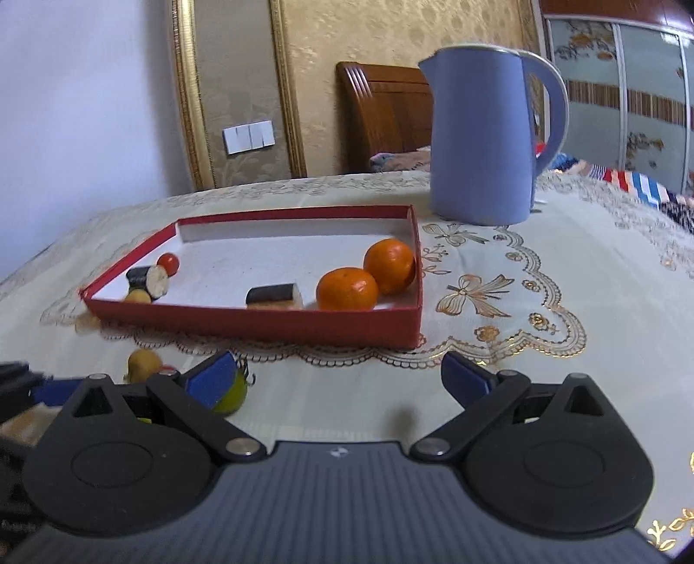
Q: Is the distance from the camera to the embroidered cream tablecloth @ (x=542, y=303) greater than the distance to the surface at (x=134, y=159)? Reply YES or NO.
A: NO
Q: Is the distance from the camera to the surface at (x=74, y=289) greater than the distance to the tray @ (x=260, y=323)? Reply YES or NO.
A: YES
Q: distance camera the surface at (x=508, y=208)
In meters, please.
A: approximately 0.362 meters
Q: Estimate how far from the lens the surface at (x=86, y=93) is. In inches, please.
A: approximately 26.3 inches
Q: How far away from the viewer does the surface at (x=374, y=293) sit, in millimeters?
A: approximately 226 millimeters
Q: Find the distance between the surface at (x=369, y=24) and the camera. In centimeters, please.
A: approximately 111.9 centimeters
